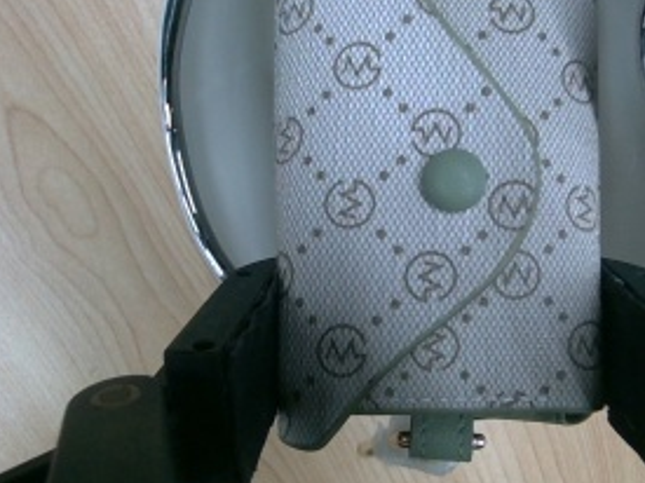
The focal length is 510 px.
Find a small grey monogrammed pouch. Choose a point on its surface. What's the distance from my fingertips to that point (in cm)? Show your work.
Where the fingertips would meet: pixel (435, 289), depth ≈ 11.2 cm
Small grey monogrammed pouch: pixel (432, 200), depth ≈ 8.3 cm
Ahead = object depth - fingertip depth = 8.3 - 11.2 = -2.9 cm
Right of the fingertips ≈ -0.3 cm
Down from the fingertips ≈ -1.6 cm
Distance = √(ahead² + right² + down²) = √((-2.9)² + (-0.3)² + (-1.6)²) = 3.3 cm
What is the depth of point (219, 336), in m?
0.068
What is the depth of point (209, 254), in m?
0.111
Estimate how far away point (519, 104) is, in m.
0.083
